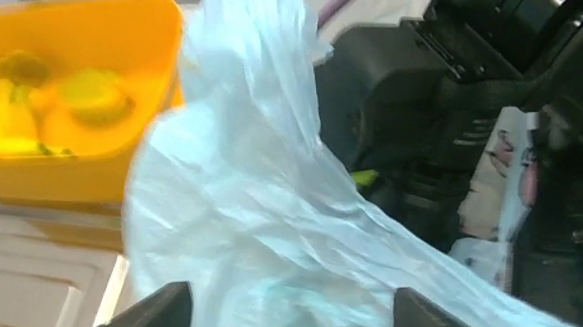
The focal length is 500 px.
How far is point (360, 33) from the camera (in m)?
0.222
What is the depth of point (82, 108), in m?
0.580
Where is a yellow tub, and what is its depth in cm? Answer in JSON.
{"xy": [126, 34], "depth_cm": 57.4}
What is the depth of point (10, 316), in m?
0.530
